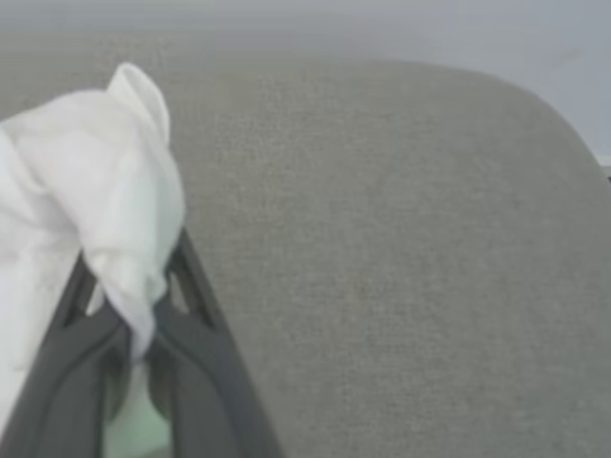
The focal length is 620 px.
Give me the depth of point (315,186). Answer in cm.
About 33.7 cm
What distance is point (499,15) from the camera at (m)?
About 0.574 m
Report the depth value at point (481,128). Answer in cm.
About 40.4 cm
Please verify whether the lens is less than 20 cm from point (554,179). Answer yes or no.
No
